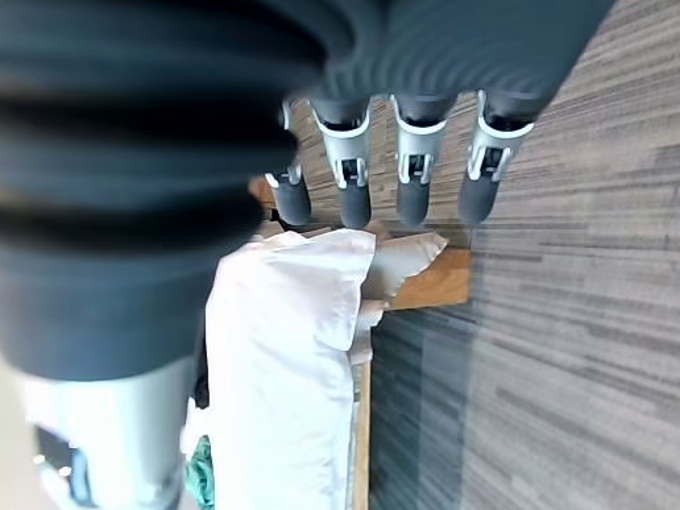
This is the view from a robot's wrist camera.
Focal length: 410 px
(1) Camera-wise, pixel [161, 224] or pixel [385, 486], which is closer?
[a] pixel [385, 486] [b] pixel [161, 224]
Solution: b
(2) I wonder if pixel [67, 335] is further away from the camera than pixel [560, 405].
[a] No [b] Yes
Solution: a
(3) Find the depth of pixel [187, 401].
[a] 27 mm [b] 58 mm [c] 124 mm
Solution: c
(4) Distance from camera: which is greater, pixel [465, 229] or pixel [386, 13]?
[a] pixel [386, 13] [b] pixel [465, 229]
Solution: b
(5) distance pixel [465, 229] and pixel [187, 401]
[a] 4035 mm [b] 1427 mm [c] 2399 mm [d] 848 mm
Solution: d
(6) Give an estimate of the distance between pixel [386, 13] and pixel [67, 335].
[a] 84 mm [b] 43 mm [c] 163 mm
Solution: a
